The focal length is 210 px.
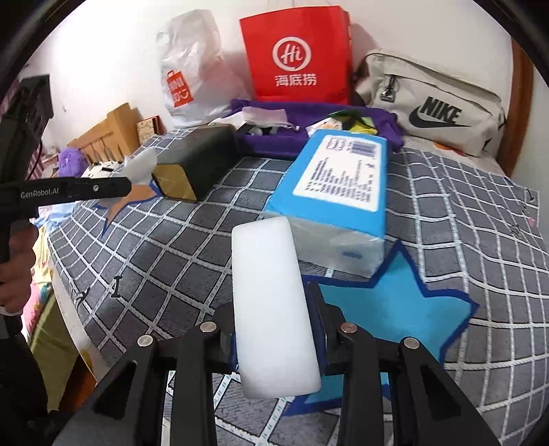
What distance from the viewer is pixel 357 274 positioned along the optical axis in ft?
0.541

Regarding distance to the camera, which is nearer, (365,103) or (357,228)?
(357,228)

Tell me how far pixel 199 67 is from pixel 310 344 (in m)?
0.530

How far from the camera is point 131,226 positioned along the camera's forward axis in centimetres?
24.6

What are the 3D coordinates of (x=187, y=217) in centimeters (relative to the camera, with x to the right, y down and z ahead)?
(-11.3, -2.0, 24.3)

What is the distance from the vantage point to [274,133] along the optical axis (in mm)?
362

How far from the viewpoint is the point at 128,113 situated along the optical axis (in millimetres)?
687

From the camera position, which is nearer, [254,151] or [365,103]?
[254,151]

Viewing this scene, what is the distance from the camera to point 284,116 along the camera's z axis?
36.6 cm

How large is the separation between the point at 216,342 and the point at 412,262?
0.173 m

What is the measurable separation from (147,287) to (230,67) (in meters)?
0.527

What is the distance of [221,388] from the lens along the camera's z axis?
0.118m

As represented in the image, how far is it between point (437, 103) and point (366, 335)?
0.446 metres

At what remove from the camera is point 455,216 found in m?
0.176

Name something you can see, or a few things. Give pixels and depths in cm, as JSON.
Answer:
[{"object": "blue star", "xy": [387, 308], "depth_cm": 14.0}, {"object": "white foam block", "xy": [271, 302], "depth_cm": 8.5}, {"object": "blue tissue pack", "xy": [336, 184], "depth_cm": 15.8}]

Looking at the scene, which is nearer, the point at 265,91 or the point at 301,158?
the point at 301,158

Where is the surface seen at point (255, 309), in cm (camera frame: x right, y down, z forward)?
(-1.0, 3.2, 8.4)

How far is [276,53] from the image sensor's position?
33.8 cm
